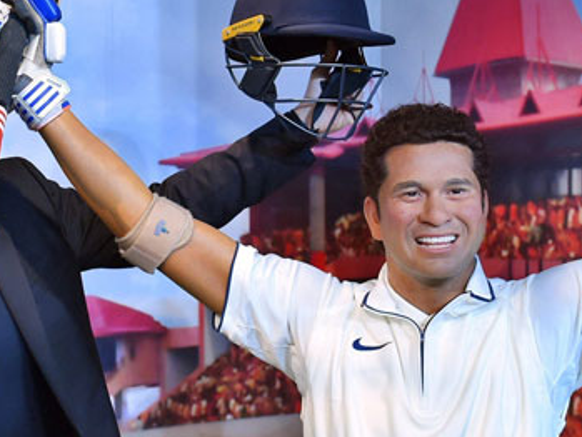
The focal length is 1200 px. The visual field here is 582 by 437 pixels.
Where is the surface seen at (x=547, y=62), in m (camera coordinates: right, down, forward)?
(0.67, -0.41, 3.25)

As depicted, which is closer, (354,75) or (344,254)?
(354,75)

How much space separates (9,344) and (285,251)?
4.90 feet

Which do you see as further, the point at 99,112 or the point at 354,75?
the point at 99,112

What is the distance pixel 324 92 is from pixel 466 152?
47 centimetres

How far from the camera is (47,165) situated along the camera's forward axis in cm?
330

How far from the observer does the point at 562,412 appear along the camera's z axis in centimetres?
222

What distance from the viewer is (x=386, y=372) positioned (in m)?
2.17

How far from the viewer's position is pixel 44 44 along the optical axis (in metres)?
2.19

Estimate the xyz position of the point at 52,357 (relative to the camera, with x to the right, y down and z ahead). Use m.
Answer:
(-0.47, 0.27, 2.33)

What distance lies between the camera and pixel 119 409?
3445 millimetres

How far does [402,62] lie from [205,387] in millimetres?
1165

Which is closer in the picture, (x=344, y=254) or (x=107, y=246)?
(x=107, y=246)

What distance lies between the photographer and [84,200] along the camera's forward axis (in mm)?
2466

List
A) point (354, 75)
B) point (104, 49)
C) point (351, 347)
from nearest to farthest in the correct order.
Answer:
1. point (351, 347)
2. point (354, 75)
3. point (104, 49)

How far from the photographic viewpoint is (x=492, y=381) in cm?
214

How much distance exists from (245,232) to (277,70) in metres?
1.17

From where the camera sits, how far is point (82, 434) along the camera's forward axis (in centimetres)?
234

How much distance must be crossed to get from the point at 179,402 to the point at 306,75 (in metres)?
1.03

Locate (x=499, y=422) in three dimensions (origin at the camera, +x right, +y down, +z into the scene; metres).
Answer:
(0.35, 0.35, 2.12)

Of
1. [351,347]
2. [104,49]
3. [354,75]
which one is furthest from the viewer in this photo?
[104,49]

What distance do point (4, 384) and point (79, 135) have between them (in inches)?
20.3

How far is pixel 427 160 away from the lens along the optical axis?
2.20 metres
